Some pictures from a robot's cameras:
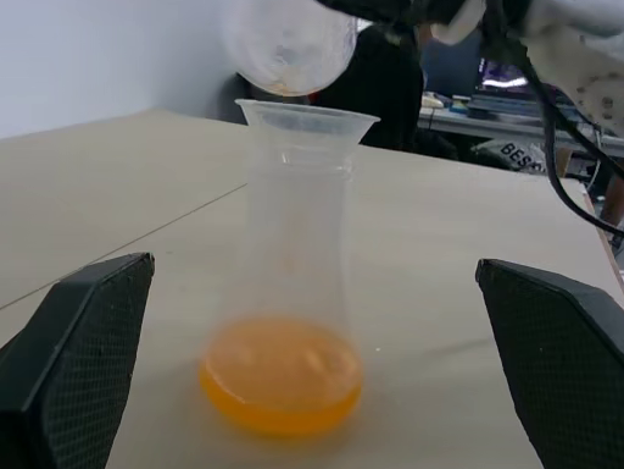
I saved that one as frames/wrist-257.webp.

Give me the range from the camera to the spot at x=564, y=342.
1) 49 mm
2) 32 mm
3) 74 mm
3)
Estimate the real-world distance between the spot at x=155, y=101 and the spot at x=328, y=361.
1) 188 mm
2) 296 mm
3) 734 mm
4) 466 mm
3)
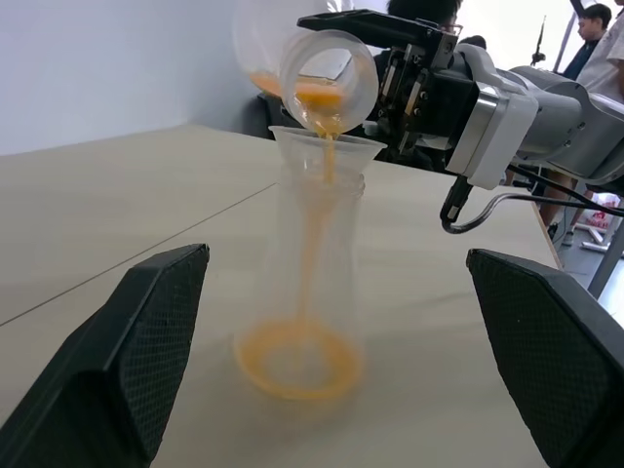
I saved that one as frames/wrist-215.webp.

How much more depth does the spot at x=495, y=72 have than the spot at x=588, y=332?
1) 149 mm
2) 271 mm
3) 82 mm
1)
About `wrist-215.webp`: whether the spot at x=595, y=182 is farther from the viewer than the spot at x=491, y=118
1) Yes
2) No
1)
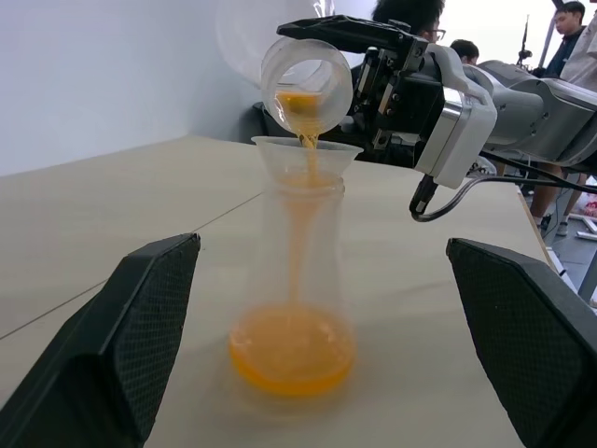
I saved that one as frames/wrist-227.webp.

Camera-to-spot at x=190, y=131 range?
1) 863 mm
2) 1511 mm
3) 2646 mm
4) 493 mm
1)
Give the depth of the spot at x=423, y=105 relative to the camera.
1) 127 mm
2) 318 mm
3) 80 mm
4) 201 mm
4)
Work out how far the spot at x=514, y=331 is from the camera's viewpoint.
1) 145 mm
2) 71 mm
2)
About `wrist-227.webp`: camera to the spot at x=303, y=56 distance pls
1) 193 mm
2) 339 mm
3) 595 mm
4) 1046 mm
1)
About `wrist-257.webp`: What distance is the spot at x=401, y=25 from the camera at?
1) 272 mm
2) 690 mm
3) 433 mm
1)
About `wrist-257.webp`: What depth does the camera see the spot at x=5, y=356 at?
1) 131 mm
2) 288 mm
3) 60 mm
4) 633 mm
3)
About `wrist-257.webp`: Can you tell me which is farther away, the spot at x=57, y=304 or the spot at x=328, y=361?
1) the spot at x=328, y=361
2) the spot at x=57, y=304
1)
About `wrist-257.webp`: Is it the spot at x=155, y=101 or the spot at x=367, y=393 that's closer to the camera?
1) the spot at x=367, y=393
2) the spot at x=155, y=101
1)
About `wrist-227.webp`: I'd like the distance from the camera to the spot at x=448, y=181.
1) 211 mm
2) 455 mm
1)
